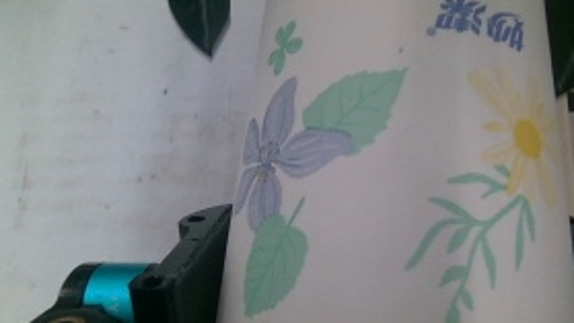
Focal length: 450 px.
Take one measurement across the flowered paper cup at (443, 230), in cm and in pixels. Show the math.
Real span ≈ 5.8 cm
Edges: (231, 230), (568, 230)
Span in the image = 568 - 231 = 337 px
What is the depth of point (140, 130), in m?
0.22
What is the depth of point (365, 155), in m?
0.07
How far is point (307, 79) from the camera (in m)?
0.07
